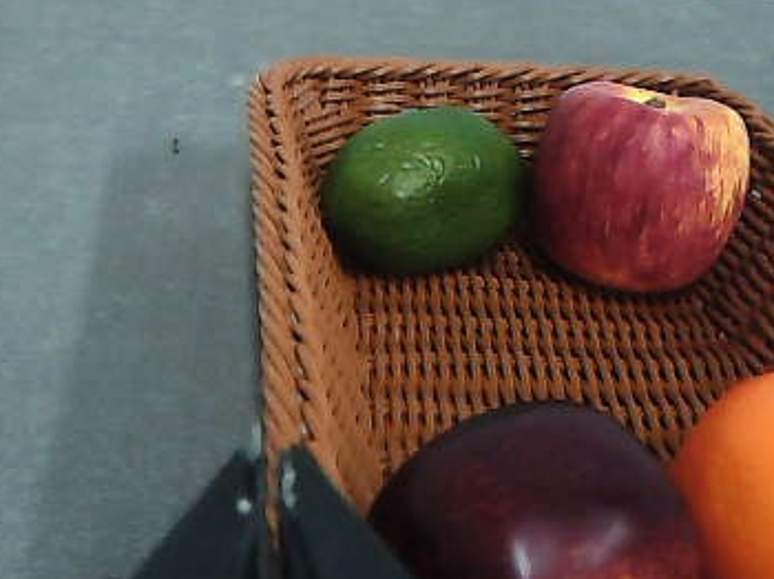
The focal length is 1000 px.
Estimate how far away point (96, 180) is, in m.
0.439
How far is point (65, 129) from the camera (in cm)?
48.1
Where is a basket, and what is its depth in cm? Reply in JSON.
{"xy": [374, 361], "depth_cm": 32.4}
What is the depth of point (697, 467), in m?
0.231
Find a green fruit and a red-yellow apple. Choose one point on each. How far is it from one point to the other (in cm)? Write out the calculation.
Green fruit: pixel (419, 195), depth ≈ 33.6 cm
Red-yellow apple: pixel (640, 171), depth ≈ 32.8 cm
Difference in the image plane ≈ 7.1 cm
Depth difference = 33.6 - 32.8 = 0.8 cm
Distance = √(difference in the image plane² + depth difference²) = √(7.1² + 0.8²) = 7.1 cm
